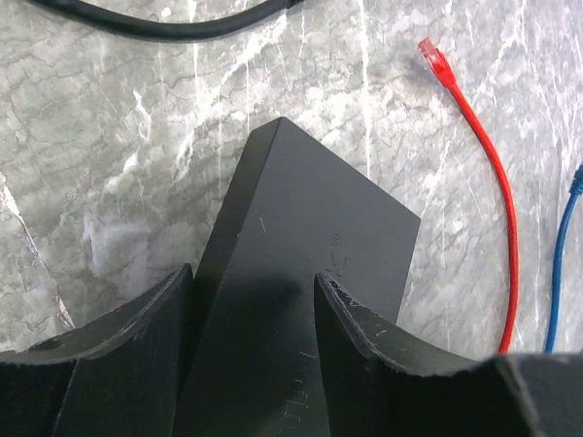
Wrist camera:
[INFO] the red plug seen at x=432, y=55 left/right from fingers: 11 centimetres right.
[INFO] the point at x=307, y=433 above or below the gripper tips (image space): Below.
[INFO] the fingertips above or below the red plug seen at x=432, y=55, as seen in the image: Below.
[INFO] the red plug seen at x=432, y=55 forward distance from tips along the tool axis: 16 centimetres.
